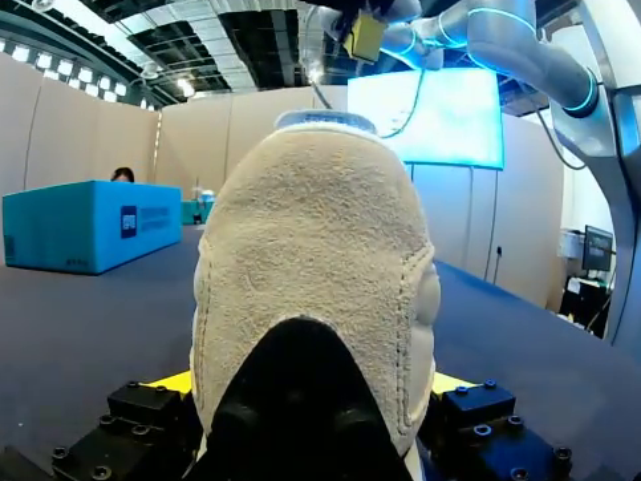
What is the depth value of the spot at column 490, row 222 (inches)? 82.8 in
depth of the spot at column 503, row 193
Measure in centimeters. 205.6 cm
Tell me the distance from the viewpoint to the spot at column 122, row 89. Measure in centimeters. 424.0 cm
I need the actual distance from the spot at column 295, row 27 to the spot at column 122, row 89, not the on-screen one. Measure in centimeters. 379.5 cm
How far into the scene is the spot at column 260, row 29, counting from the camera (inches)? 151.3 in
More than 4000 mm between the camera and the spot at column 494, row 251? Nope
